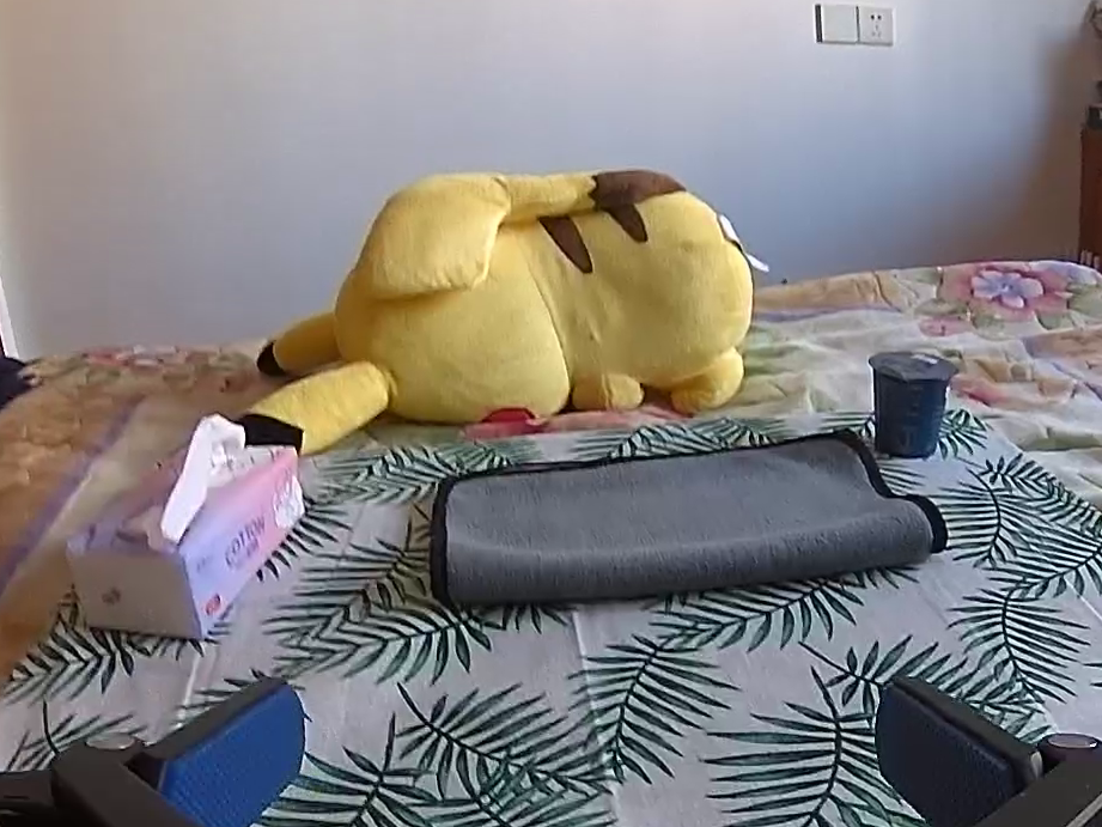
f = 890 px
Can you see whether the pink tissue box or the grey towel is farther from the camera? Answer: The grey towel.
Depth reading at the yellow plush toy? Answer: About 0.766 meters.
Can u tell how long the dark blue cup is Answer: About 0.077 meters.
